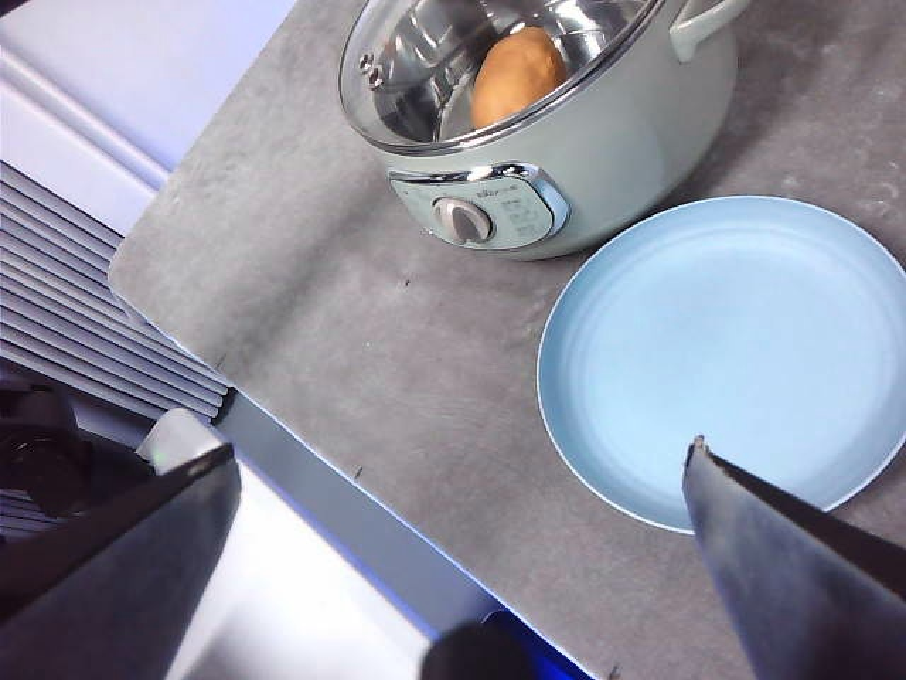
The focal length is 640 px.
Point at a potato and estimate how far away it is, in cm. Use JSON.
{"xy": [524, 67], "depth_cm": 40.5}
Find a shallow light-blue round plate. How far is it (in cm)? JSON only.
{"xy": [741, 319], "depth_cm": 37.1}
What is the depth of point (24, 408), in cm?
47.1
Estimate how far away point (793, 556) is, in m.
0.097
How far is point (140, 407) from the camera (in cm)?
158.8
